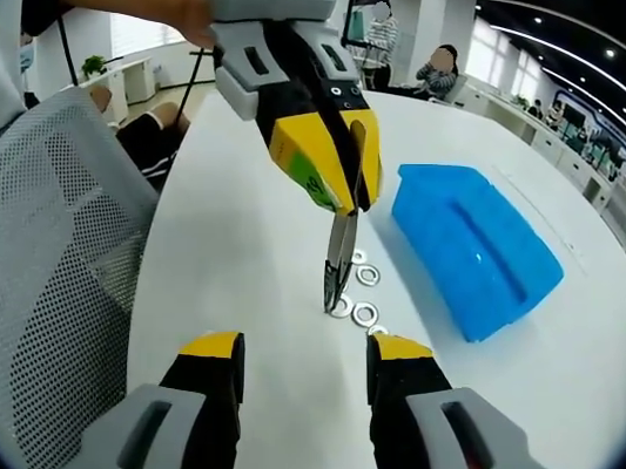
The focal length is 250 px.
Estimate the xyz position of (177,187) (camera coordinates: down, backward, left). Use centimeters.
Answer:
(-5.1, -24.2, 14.9)

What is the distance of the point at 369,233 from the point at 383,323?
0.09m

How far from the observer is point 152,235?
0.625ft

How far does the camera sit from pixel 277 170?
0.925ft

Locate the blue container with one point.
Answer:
(477, 247)

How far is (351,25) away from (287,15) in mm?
1895

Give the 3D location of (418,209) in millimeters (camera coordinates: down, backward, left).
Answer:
(-21, -200, -91)

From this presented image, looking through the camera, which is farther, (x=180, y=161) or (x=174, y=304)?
(x=180, y=161)

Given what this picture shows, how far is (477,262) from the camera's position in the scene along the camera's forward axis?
0.464ft

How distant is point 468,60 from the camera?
3.00 meters

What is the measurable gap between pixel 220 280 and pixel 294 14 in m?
0.19

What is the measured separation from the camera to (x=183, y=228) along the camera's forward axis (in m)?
0.20

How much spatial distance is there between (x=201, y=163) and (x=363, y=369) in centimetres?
28.2

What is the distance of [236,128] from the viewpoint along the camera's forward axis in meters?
0.36

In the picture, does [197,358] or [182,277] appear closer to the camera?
[197,358]

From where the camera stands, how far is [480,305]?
0.454 ft

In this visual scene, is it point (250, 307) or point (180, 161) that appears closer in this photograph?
point (250, 307)

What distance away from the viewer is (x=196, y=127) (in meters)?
0.36
